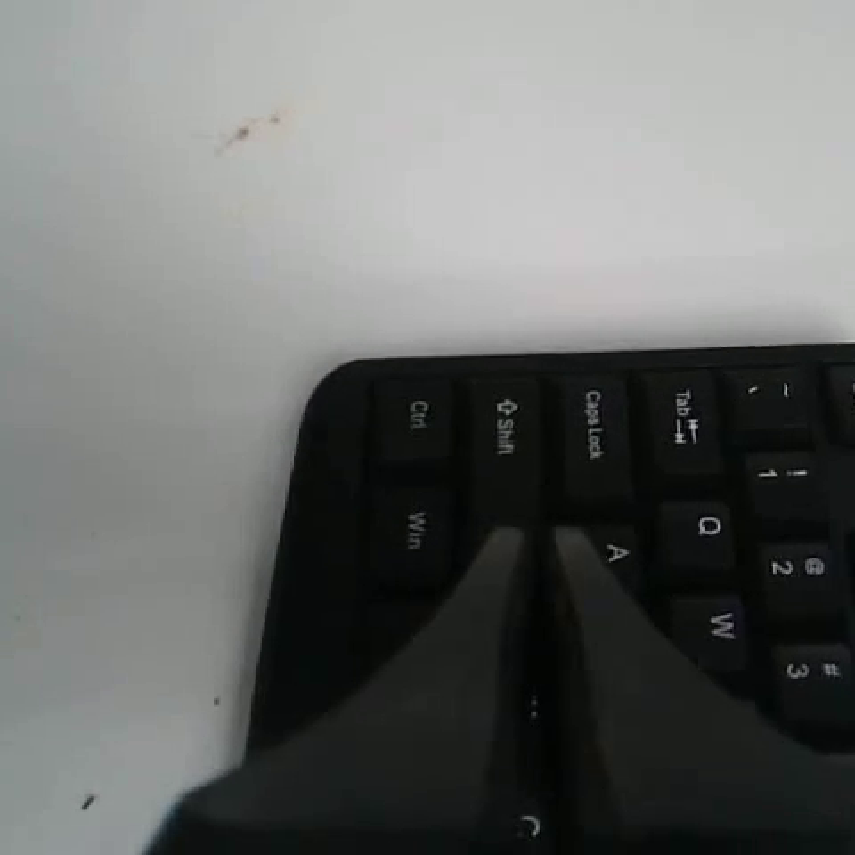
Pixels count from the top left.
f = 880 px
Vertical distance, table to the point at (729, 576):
2 cm
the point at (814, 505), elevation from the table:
2 cm
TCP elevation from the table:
7 cm
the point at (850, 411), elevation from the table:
2 cm
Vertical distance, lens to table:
19 cm
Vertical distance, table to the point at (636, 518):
2 cm
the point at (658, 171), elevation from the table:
0 cm
